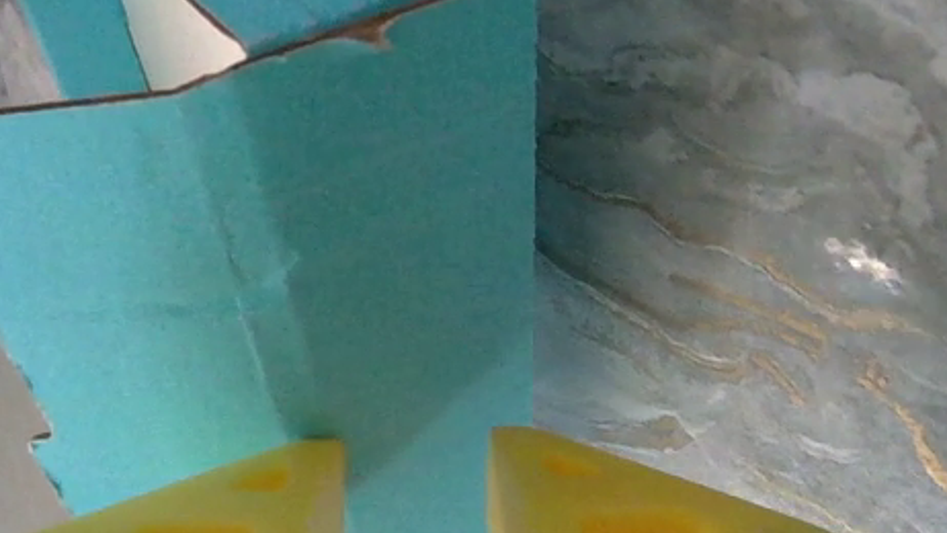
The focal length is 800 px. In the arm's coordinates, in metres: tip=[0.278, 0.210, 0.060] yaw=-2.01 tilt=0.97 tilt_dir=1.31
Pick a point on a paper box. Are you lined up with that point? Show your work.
Paper box: pixel (249, 247)
Going straight down, the gripper lands at: (473, 430)
Error right in the image: about -0.009 m
Error up in the image: about 0.033 m
Image right, in the arm's axes = (cos(yaw), sin(yaw)) = (cos(-2.01), sin(-2.01)) = (-0.425, -0.905)
Image up, in the arm's axes = (-sin(yaw), cos(yaw)) = (0.905, -0.425)
Move = error right * image right + error up * image up = -0.009 * (-0.425, -0.905) + 0.033 * (0.905, -0.425) = (0.034, -0.006) m
Target = tip + move = (0.278, 0.210) + (0.034, -0.006) = (0.312, 0.204) m
Distance to move = sqrt(0.034^2 + (-0.006)^2) = 0.035 m
Lined up (within 0.02 m)? 0.035 >= 0.02, so no
